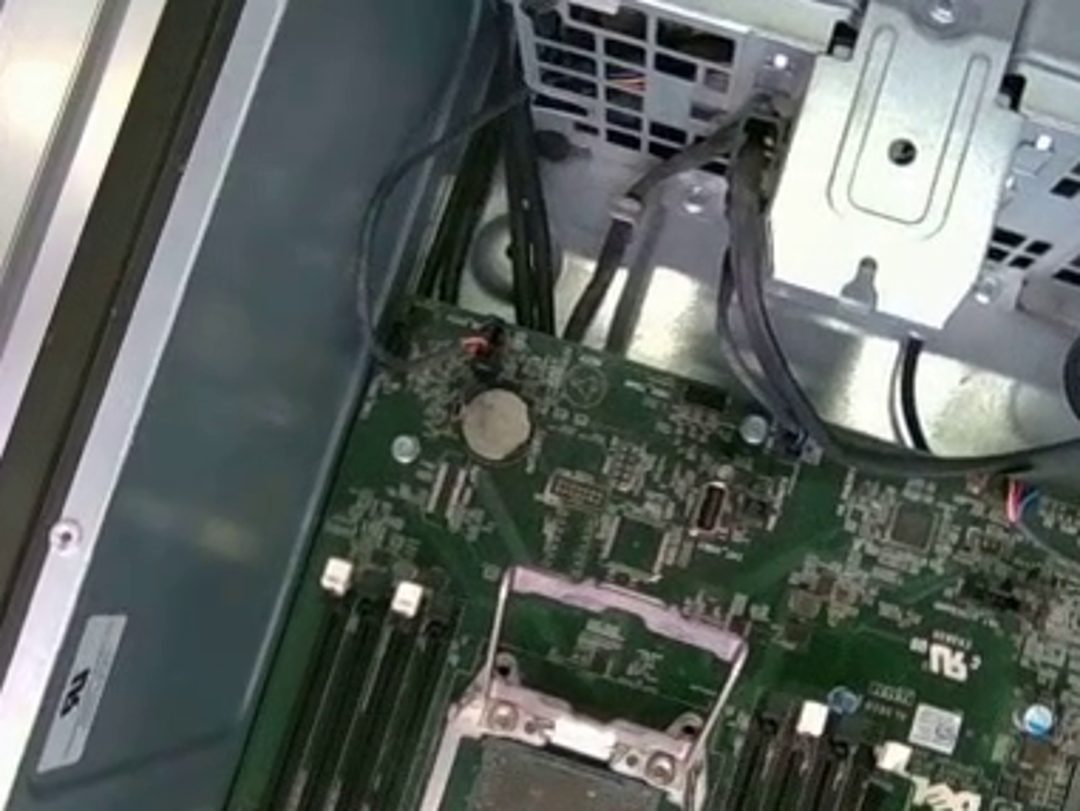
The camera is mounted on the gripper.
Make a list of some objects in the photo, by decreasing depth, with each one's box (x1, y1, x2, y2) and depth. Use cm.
1. black cable: [564, 113, 746, 340]; 34.6 cm
2. black cable: [502, 96, 556, 332]; 34.1 cm
3. black cable: [896, 337, 933, 454]; 32.8 cm
4. black cable: [351, 91, 522, 371]; 31.1 cm

